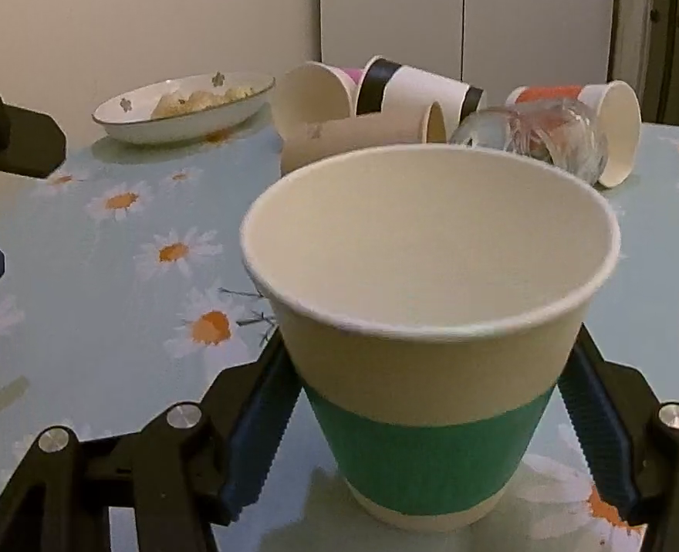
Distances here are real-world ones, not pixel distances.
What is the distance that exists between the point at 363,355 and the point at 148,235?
249mm

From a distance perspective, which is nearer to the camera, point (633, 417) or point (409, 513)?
point (633, 417)

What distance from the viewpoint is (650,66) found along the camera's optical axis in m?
0.996

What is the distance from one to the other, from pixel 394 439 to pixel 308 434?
78 millimetres

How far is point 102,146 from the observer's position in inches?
17.72

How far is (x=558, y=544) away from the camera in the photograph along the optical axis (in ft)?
0.362

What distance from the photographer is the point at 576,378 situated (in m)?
0.091

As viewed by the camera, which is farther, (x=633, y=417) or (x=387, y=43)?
(x=387, y=43)

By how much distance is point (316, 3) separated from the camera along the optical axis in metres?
1.496

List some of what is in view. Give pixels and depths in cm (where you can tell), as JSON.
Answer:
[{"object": "cup", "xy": [430, 335], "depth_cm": 6.5}, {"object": "glass", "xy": [540, 142]}]

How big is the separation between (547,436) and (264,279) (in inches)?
4.60

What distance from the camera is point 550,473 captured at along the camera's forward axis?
13.1cm

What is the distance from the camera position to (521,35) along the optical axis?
1.302m

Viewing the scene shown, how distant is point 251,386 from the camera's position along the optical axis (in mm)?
94

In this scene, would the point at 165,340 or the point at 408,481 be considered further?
the point at 165,340

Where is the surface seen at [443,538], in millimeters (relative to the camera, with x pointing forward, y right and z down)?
(120, 26, 77)

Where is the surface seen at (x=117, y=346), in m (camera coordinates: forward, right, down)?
(0.199, -0.102, 0.034)

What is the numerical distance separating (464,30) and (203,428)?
1.573 meters
